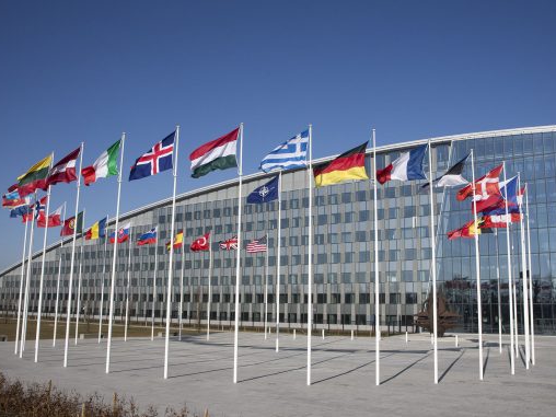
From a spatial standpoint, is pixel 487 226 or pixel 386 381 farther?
pixel 487 226

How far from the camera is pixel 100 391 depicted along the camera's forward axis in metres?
23.1

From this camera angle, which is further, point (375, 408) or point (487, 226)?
point (487, 226)

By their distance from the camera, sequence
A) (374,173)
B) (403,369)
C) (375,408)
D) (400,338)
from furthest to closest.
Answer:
(400,338) → (403,369) → (374,173) → (375,408)

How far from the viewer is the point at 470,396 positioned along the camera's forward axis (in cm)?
2175

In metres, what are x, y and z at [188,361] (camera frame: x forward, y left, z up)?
(35.88, 5.74, -9.91)

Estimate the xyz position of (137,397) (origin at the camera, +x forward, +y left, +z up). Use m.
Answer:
(21.49, 5.40, -7.30)

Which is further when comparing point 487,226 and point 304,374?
point 487,226

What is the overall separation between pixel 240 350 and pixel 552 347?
1174 inches

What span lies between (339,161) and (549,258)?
60370mm

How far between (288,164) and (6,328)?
6273cm

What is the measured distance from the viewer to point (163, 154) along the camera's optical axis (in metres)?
29.4

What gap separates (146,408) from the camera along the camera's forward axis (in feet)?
62.7

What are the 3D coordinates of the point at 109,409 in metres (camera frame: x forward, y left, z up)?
(16.01, 4.79, -5.76)

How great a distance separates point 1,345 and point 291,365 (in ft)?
90.7

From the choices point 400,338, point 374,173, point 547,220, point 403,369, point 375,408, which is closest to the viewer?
point 375,408

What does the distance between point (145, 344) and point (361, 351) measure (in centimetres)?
2084

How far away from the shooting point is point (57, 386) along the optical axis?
2412 cm

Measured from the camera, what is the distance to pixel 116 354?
41.0 metres

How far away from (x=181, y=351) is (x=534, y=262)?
2121 inches

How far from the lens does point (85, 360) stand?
35.8 m

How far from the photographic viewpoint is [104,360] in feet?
118

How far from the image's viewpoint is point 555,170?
248 feet
